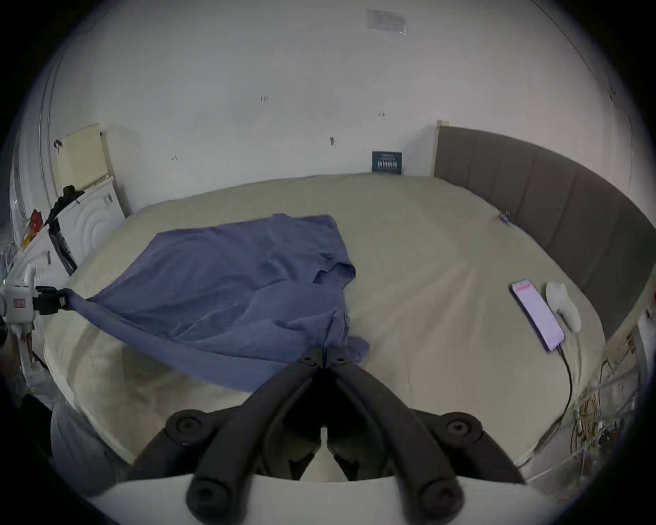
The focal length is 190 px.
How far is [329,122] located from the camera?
842 millimetres

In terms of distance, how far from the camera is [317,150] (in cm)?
93.1

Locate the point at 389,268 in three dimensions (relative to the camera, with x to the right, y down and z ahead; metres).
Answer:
(0.113, 0.010, 0.345)

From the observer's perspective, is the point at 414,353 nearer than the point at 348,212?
Yes

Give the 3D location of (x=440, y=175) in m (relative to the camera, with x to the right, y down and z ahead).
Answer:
(0.596, -0.464, 0.851)

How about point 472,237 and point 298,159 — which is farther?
point 298,159

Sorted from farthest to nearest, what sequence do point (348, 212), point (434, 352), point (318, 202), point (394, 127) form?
point (394, 127) → point (318, 202) → point (348, 212) → point (434, 352)

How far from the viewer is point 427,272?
1.075 ft

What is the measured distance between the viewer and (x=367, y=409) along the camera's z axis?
0.06 meters

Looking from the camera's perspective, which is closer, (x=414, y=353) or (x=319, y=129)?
(x=414, y=353)

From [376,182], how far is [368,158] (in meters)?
0.29

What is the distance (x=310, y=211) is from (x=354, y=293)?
1.106 ft

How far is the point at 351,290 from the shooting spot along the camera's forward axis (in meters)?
0.31

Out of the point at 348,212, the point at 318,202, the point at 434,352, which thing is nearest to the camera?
the point at 434,352

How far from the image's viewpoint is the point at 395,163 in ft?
3.23

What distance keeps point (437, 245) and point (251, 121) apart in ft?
3.42

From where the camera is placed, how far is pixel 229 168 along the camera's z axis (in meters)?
0.94

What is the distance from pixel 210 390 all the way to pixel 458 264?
456 millimetres

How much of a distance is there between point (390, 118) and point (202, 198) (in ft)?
3.54

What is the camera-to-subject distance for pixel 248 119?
78.9cm

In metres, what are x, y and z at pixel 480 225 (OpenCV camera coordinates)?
(0.435, -0.107, 0.437)

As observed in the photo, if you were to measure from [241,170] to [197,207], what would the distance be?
38.4 centimetres

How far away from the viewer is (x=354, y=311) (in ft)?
0.92
